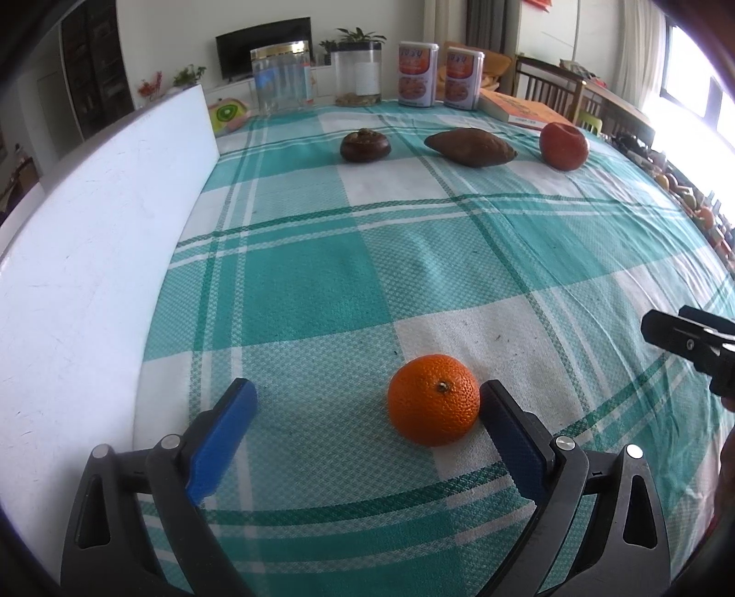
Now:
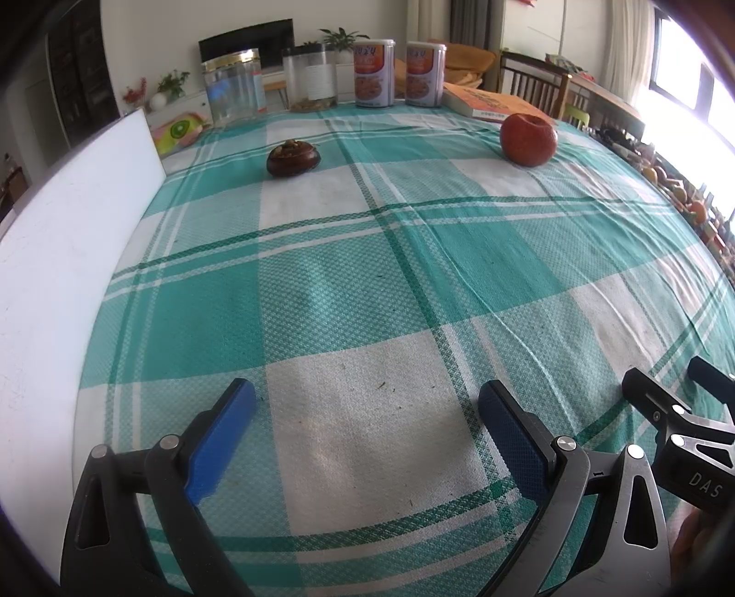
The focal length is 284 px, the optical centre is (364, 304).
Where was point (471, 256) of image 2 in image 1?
[538, 241]
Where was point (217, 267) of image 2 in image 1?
[315, 236]
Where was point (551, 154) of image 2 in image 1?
[584, 160]
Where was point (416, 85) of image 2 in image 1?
[456, 89]
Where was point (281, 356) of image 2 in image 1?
[408, 313]
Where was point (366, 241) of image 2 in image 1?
[456, 223]
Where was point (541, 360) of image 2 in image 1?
[601, 323]
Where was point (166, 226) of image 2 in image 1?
[237, 199]
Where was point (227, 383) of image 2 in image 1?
[354, 341]
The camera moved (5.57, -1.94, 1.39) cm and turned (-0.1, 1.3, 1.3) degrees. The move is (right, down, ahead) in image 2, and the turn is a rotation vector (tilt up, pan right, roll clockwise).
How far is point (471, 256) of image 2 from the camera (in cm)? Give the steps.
Same point in image 1: (538, 241)
Lens distortion: too large to triangulate
Depth ≈ 16.1 cm
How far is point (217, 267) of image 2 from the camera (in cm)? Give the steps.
Same point in image 1: (315, 236)
Lens distortion: too large to triangulate
Depth ≈ 15.9 cm
